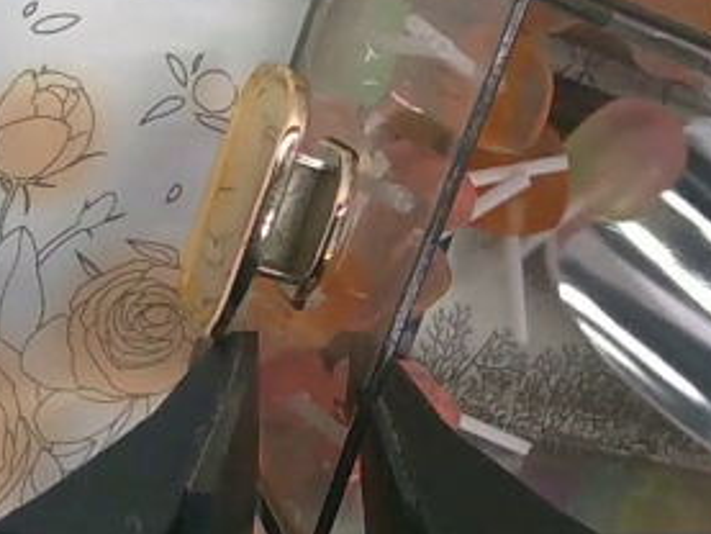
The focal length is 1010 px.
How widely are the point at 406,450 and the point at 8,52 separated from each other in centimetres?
9.6

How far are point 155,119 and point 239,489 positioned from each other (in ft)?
0.29

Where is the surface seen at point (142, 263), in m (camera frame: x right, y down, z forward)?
(-0.037, -0.001, 0.174)

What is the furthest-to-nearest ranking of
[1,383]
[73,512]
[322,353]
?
[1,383] → [322,353] → [73,512]

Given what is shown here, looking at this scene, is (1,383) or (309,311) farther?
(1,383)

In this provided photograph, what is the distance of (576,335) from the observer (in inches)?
8.18

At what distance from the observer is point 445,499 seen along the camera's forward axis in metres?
0.09

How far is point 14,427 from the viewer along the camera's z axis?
0.574ft

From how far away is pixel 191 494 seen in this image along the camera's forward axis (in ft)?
0.28

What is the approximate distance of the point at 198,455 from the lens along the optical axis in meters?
0.10

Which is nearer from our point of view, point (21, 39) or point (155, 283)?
point (21, 39)

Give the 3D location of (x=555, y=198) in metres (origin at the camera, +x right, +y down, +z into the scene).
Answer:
(0.037, -0.013, 0.190)

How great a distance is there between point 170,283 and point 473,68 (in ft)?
0.24

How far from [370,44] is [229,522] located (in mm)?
87

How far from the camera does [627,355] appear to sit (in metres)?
0.20

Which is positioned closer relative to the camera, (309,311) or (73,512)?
(73,512)

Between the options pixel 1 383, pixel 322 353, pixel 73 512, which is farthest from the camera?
pixel 1 383

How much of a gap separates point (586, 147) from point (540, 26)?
0.03 m

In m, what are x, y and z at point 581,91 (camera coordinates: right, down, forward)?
(0.040, -0.031, 0.181)

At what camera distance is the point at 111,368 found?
0.585 ft

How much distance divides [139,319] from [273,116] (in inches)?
2.14

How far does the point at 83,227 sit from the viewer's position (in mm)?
168

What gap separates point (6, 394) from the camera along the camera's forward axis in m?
0.17
